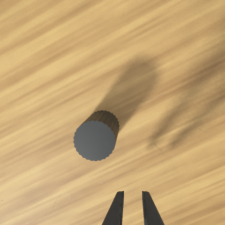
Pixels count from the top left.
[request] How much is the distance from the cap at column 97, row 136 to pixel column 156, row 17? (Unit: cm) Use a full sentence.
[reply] The distance from the cap at column 97, row 136 to pixel column 156, row 17 is 7.8 centimeters.
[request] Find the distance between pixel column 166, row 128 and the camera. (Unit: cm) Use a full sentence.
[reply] Along the camera's viewing axis, pixel column 166, row 128 is 13.1 centimeters out.
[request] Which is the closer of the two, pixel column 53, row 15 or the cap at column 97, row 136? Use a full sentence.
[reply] Comparing pixel column 53, row 15 with the cap at column 97, row 136, the nearer to the camera is the cap at column 97, row 136.
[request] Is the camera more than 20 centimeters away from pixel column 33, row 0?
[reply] No.
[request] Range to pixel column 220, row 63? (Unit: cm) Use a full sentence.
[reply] From the viewpoint of this photo, pixel column 220, row 63 is 12.0 centimeters away.
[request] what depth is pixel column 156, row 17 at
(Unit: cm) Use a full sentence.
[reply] The photo places pixel column 156, row 17 at a depth of 12.0 centimeters.
